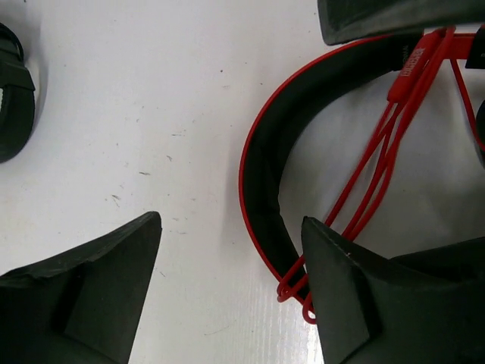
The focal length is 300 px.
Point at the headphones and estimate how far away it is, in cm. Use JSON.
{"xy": [17, 104], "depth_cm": 29.5}
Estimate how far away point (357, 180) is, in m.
0.20
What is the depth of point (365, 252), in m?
0.09
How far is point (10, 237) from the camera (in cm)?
31.6
